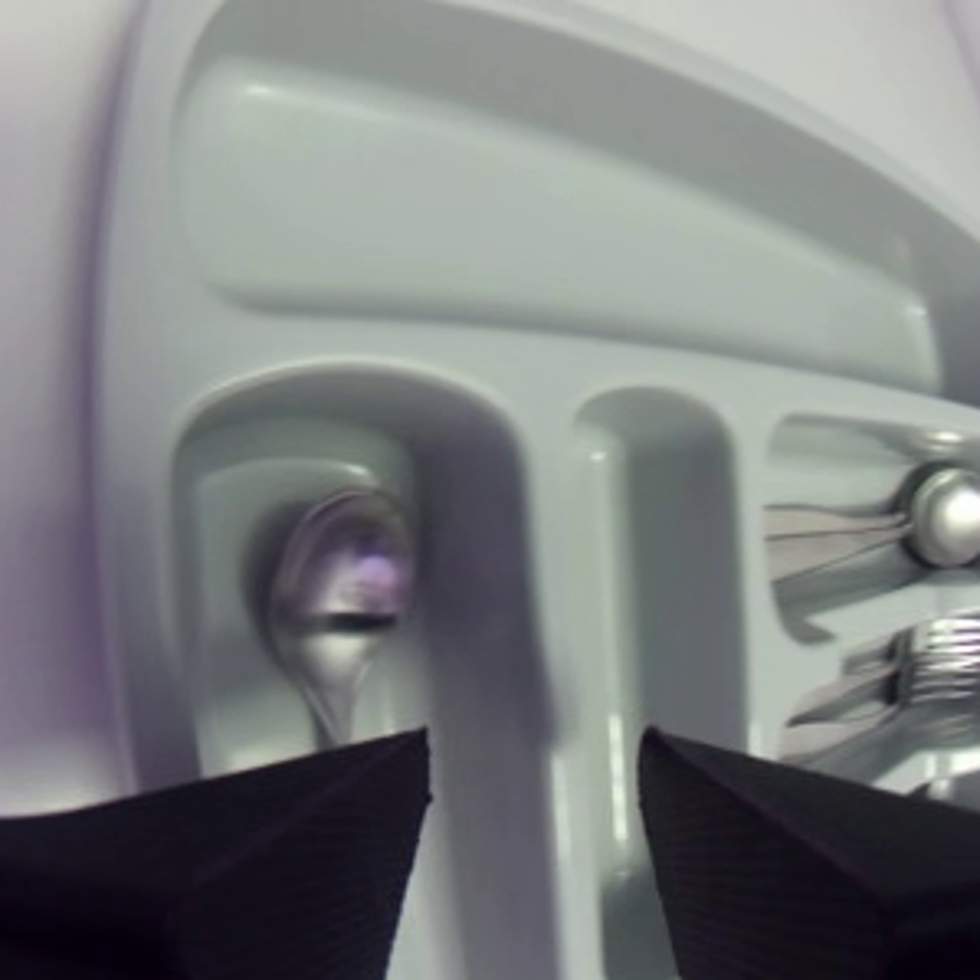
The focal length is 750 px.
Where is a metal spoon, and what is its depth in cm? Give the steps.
Pixel: (345, 575)
Edges: (298, 684), (383, 492)
Span in pixels = sqrt((383 - 298)^2 + (684 - 492)^2) = 210 px
Physical span ≈ 3.9 cm
Depth = focal length * physical span / span in pixels = 750 * 3.9 / 210 = 13.9 cm
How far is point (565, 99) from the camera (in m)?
0.158
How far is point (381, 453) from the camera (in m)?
0.142
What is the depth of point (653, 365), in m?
0.141
